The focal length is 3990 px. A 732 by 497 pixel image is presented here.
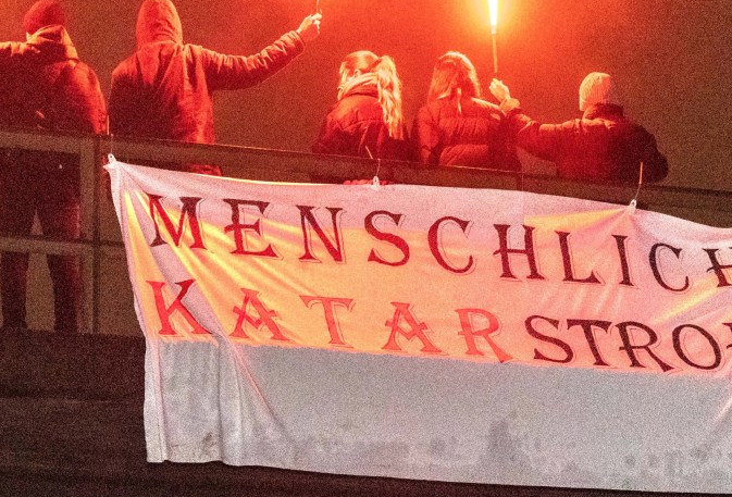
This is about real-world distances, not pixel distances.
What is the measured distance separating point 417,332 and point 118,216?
150 cm

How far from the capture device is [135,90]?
20917 mm

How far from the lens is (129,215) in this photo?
732 inches

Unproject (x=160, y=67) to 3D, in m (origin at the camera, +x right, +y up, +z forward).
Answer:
(-1.08, 0.95, 21.02)

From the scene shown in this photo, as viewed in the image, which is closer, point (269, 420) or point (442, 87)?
point (269, 420)

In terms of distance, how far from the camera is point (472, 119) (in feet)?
70.3

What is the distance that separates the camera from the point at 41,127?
19301 mm

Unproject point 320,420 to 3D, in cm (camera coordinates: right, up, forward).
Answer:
(-21, -78, 1814)

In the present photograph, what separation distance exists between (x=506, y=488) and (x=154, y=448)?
178cm

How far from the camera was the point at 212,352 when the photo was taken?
59.3 ft

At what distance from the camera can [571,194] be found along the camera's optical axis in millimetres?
20387

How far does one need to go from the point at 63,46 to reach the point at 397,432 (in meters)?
3.44

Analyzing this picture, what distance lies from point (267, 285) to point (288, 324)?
314 millimetres

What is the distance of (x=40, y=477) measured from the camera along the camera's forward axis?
17.7 m

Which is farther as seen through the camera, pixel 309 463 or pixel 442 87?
pixel 442 87

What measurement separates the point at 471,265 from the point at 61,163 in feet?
6.71

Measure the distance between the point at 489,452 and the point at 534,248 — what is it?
4.75 ft

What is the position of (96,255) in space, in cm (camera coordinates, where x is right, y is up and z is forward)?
(-126, -3, 1861)

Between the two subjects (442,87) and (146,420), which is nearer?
(146,420)

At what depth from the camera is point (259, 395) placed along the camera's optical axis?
18035 millimetres

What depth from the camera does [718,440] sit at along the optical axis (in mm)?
19006
